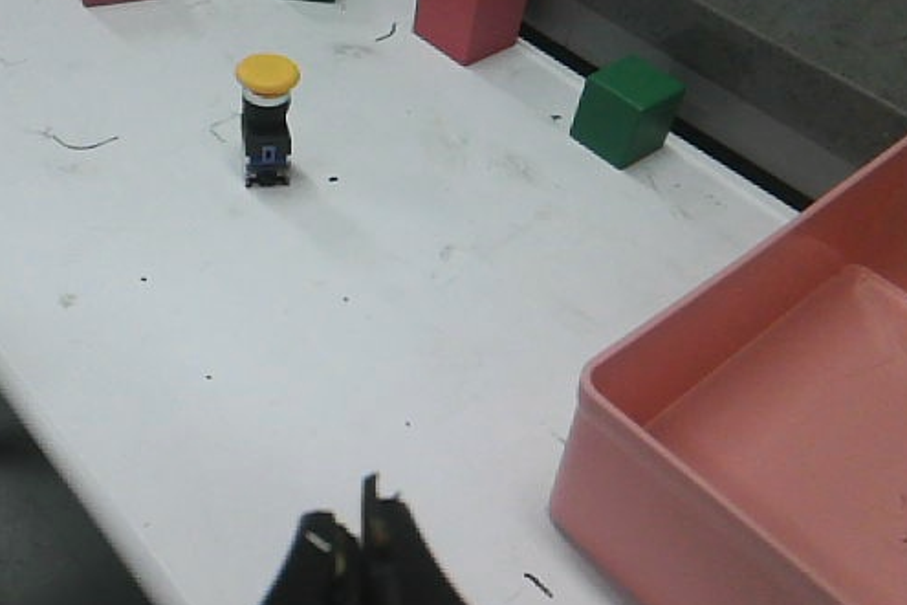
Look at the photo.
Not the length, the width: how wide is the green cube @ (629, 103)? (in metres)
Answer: Something like 0.066m.
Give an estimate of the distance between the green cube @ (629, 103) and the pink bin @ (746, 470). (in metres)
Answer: approx 0.255m
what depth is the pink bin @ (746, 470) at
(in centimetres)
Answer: Around 46.4cm.
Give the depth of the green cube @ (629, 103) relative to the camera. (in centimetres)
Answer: Roughly 59.2cm.
